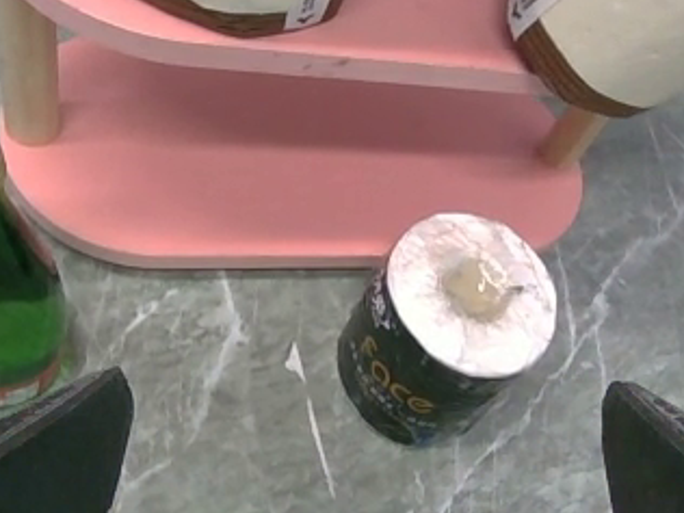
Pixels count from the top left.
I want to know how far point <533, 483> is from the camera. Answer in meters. 0.511 m
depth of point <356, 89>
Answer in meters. 0.612 m
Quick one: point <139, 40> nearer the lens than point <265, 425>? yes
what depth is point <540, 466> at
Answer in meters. 0.519 m
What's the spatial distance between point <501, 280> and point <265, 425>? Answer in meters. 0.159 m
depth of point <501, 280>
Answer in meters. 0.455 m
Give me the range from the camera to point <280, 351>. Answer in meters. 0.517 m
